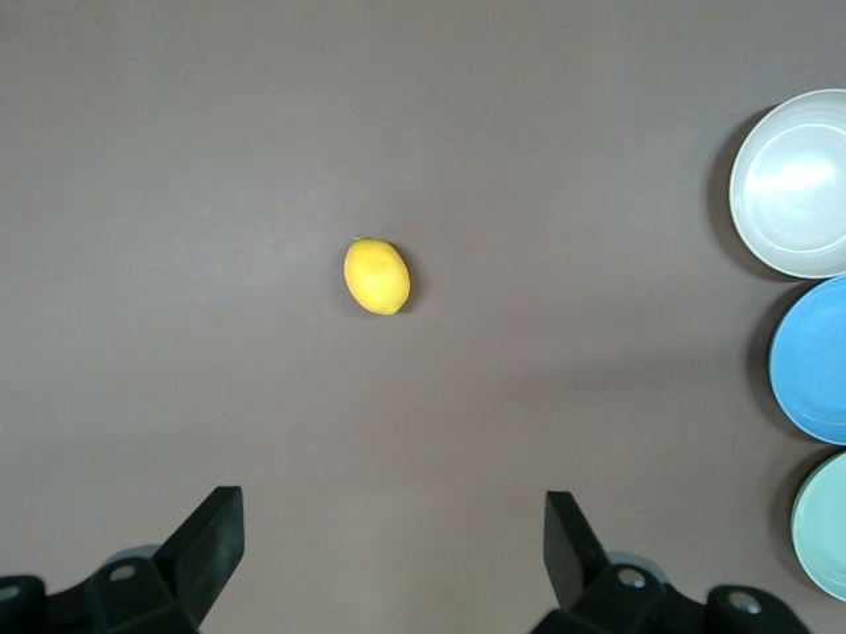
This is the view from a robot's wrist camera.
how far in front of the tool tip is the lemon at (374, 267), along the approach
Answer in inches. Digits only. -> 14.9
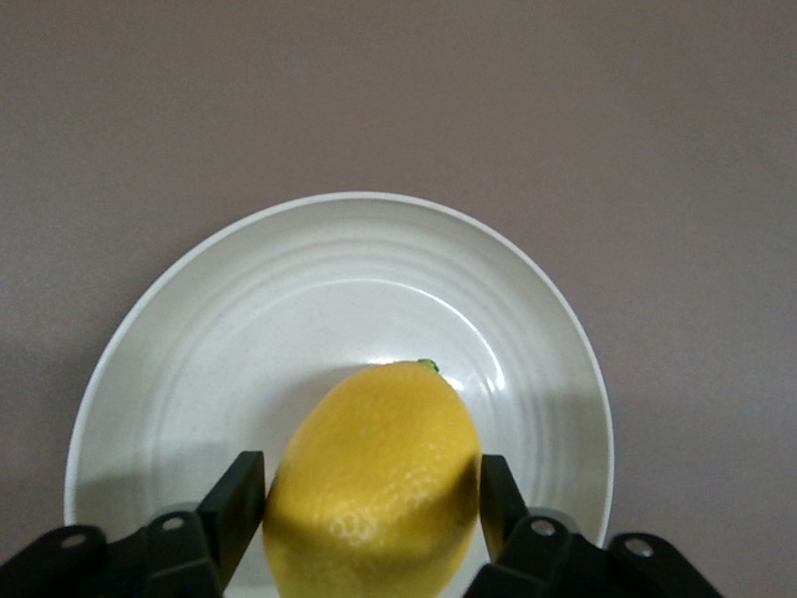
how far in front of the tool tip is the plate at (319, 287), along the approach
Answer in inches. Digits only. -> 1.1
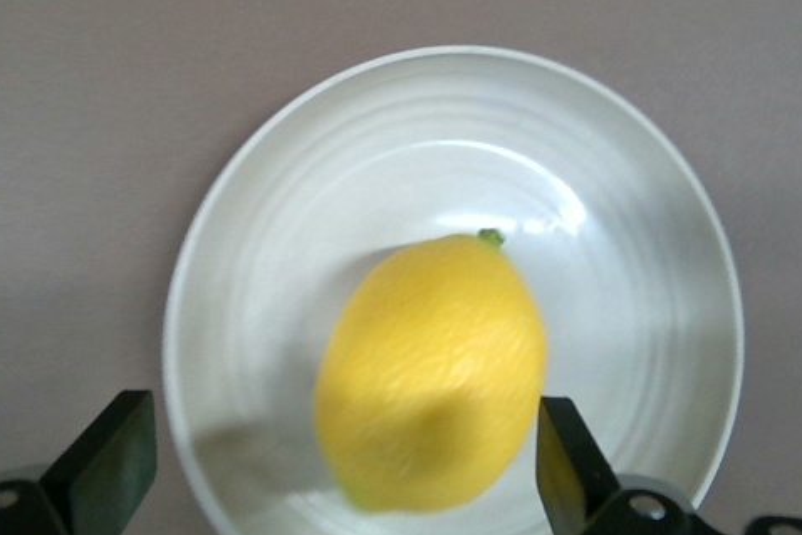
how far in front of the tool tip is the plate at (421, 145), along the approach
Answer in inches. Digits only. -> 3.0
